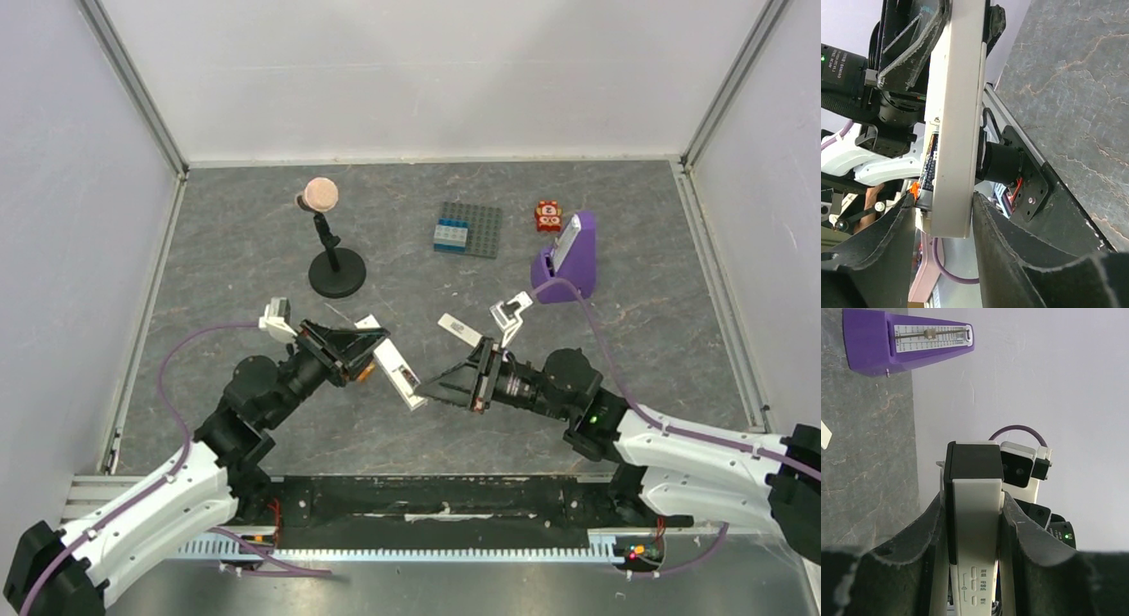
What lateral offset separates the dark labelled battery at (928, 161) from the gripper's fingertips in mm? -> 7 mm to the left
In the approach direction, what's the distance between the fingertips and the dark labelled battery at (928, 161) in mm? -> 15 mm
